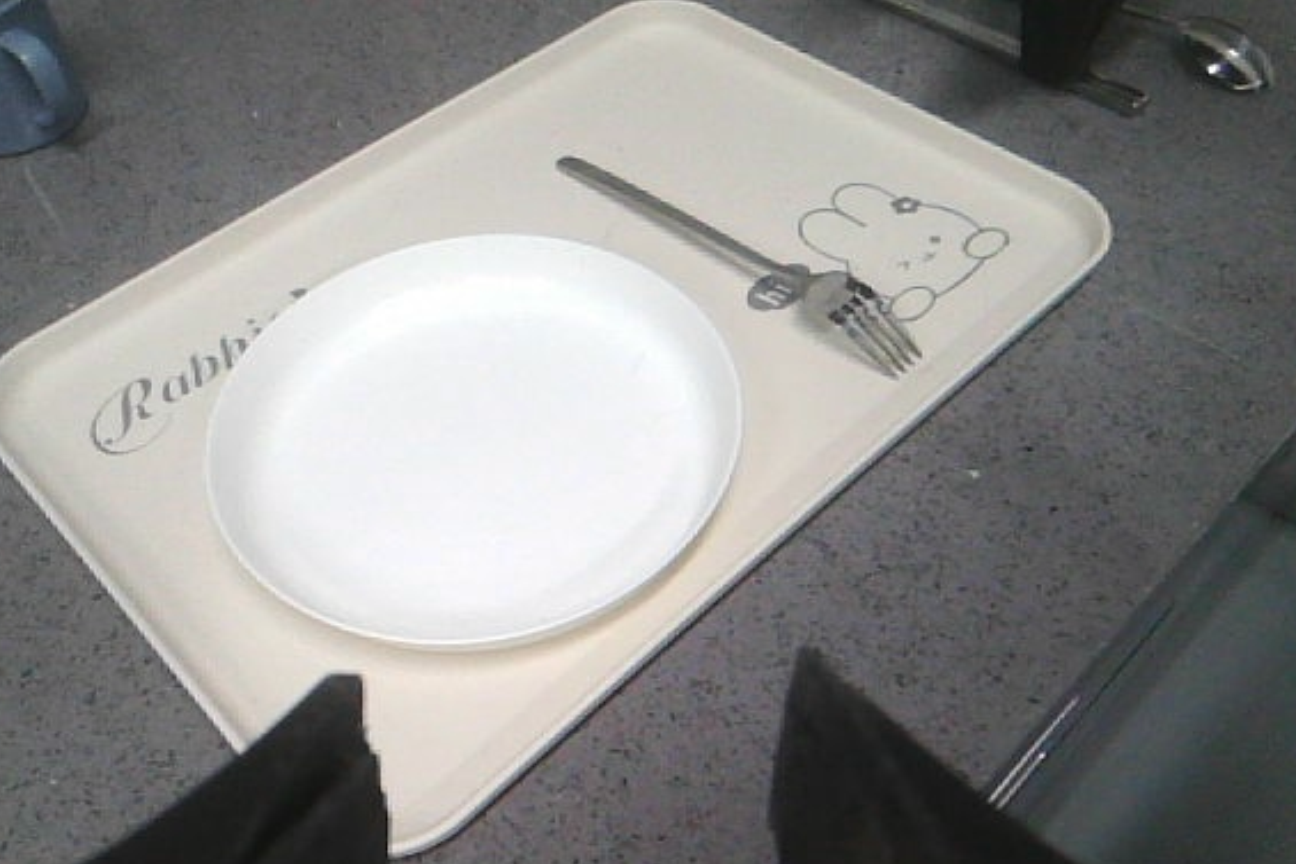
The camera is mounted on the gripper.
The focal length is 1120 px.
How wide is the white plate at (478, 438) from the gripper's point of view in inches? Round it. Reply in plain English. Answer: That'd be about 7 inches.
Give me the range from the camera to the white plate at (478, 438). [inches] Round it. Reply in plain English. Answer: Roughly 16 inches.
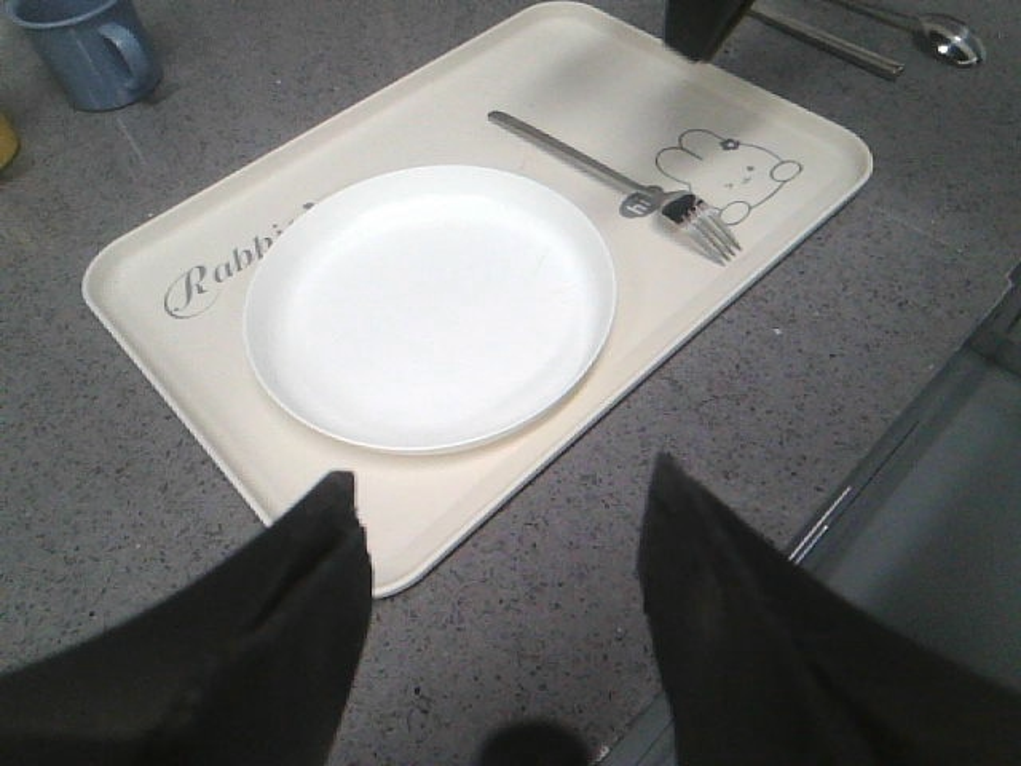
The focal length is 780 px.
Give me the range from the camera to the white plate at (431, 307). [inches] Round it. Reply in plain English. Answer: Roughly 16 inches.
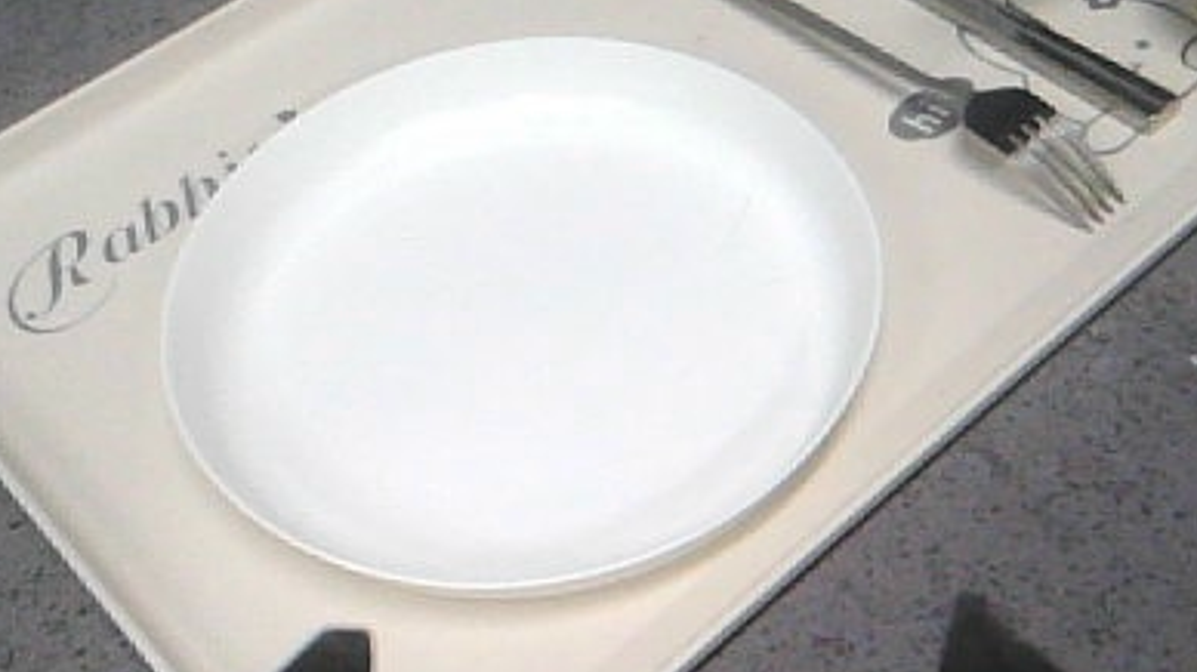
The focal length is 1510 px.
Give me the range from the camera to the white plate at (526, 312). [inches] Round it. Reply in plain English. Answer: Roughly 16 inches.
